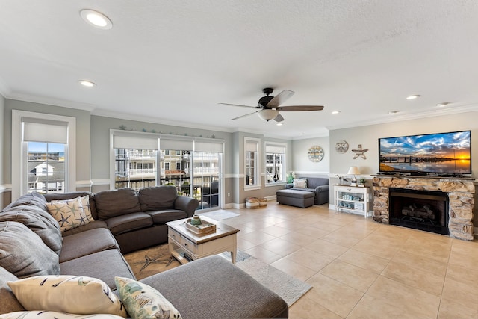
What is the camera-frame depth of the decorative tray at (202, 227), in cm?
254.1
